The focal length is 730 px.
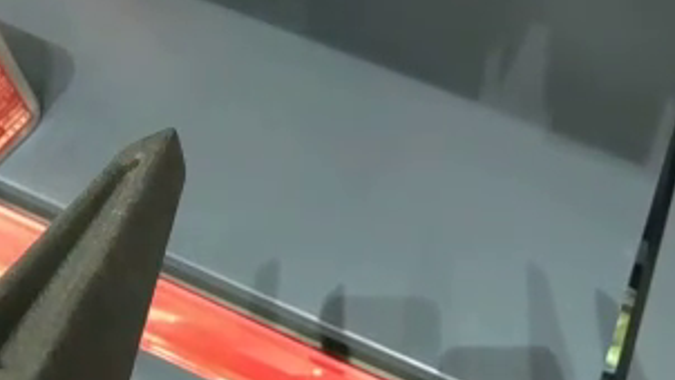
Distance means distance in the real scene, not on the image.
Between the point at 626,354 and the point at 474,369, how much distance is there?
0.060 meters

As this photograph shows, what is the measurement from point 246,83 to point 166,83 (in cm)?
3.8

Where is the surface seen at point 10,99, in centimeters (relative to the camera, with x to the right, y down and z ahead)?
(-13.5, -3.8, 32.0)

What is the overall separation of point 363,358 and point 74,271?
20.4 centimetres

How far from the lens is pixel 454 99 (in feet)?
1.132

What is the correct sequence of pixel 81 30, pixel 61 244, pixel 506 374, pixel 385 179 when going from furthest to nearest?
pixel 81 30 > pixel 385 179 > pixel 506 374 > pixel 61 244

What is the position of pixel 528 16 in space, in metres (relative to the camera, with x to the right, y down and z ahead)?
(0.100, -0.090, 0.372)

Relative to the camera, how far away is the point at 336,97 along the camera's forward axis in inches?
13.71

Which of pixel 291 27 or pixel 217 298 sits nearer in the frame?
pixel 217 298

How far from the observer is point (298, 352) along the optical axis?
28.4 centimetres

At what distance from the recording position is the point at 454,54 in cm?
36.1

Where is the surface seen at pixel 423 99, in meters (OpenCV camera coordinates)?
(0.042, -0.043, 0.346)

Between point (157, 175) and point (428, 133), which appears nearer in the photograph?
point (157, 175)

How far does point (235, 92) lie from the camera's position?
13.85 inches

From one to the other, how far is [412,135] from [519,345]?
0.354 ft

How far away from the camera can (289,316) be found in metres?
0.292

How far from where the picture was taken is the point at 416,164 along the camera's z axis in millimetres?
326

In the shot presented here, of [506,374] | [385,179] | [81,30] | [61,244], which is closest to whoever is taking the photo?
[61,244]

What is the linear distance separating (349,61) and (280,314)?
0.437 ft

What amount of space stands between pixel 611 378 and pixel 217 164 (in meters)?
0.187

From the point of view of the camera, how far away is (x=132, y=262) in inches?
4.21

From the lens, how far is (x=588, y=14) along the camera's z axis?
1.221ft
